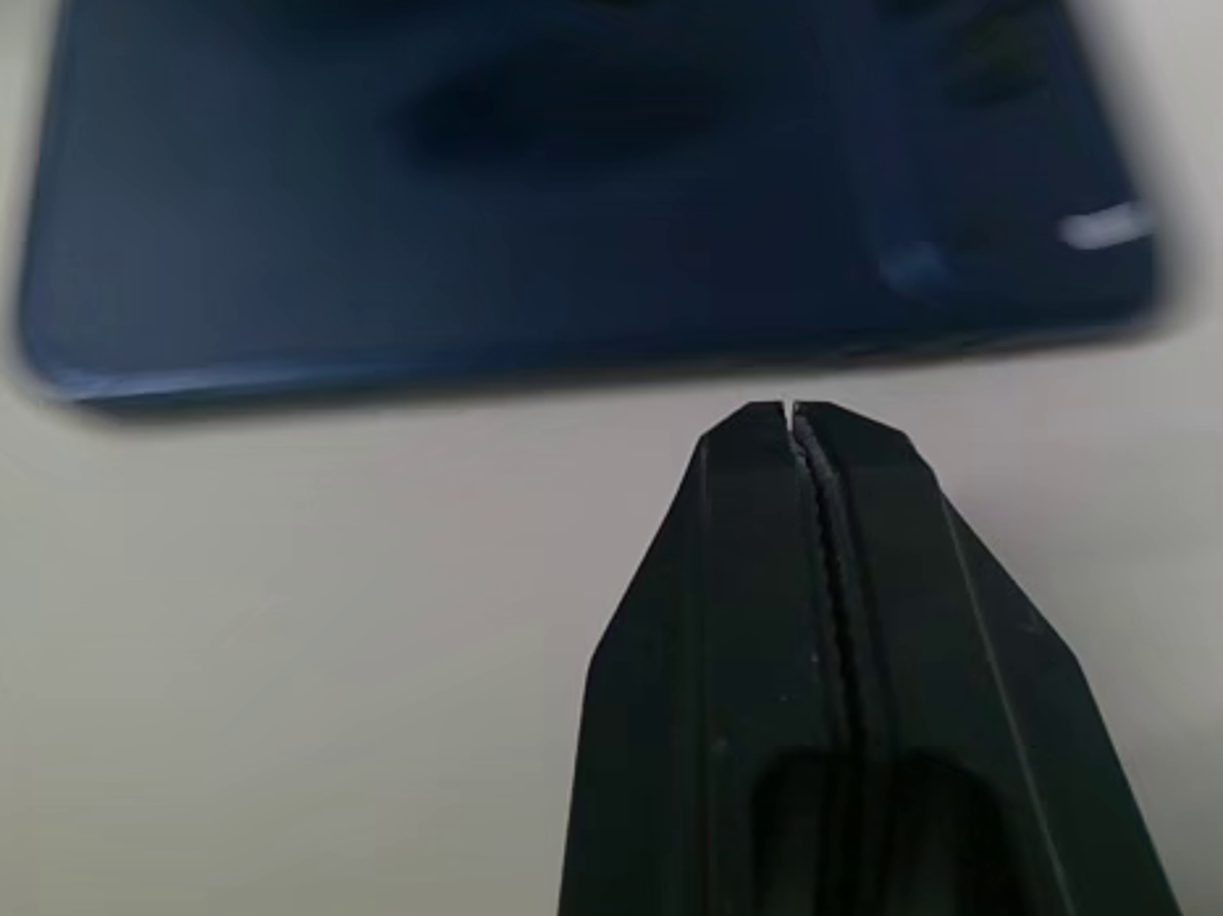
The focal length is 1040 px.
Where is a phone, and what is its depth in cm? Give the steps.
Position in the image: (925, 208)
Endpoints: (34, 182), (1105, 115)
Span in pixels = √((1105 - 34)² + (182 - 115)²) = 1073 px
True span ≈ 15.0 cm
Depth = focal length × true span / span in pixels = 1040 × 15.0 / 1073 = 14.5 cm
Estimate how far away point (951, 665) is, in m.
0.062
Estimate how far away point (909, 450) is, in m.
0.080
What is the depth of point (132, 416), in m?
0.129
